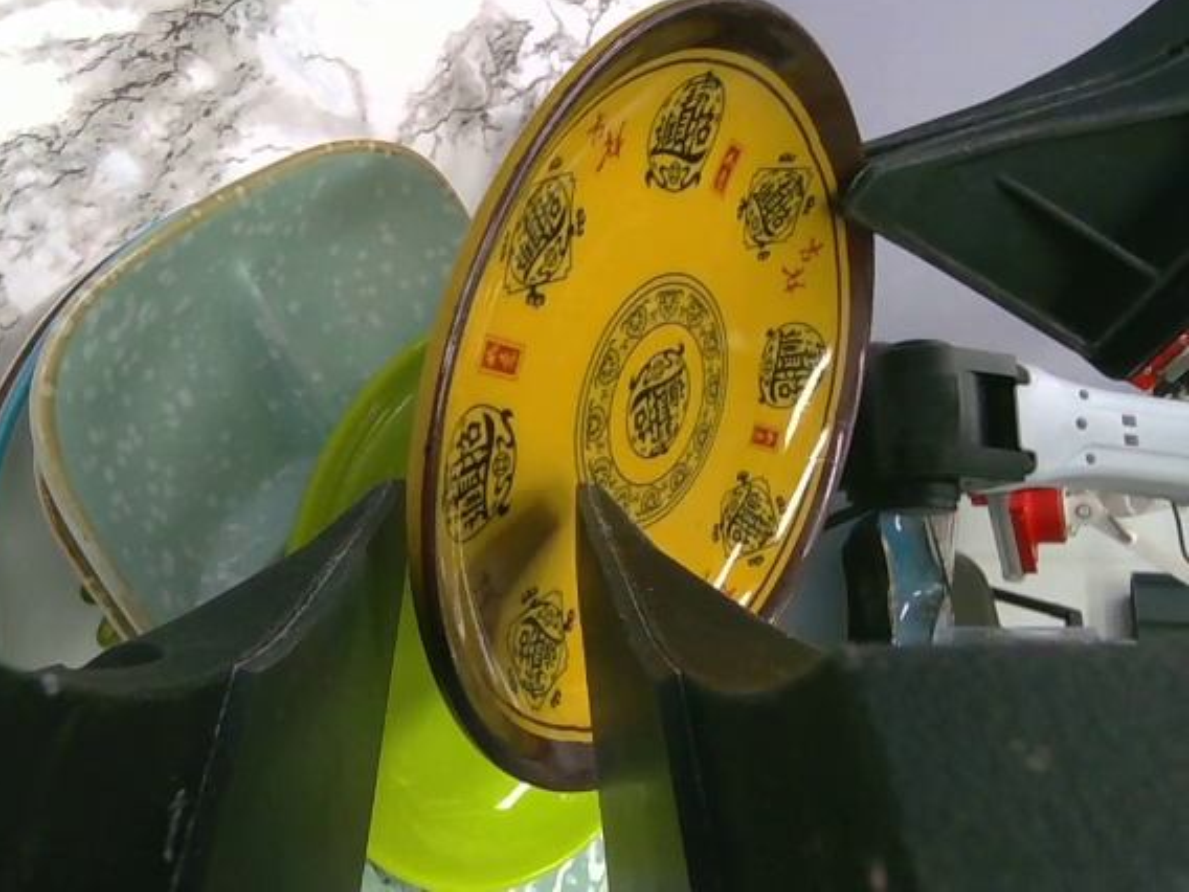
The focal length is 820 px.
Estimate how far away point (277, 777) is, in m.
0.069
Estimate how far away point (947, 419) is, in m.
0.405
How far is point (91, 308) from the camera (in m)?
0.142
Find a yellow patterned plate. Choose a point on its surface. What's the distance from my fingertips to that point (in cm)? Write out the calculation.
Where the fingertips would meet: pixel (489, 503), depth: about 14.9 cm
Yellow patterned plate: pixel (652, 336), depth: about 17.1 cm
Forward = object depth - fingertip depth = 17.1 - 14.9 = 2.2 cm
Right of the fingertips: about 3.3 cm
Down from the fingertips: about -3.2 cm
Straight-line distance = sqrt(forward^2 + right^2 + down^2) = sqrt(2.2^2 + 3.3^2 + (-3.2)^2) = 5.1 cm
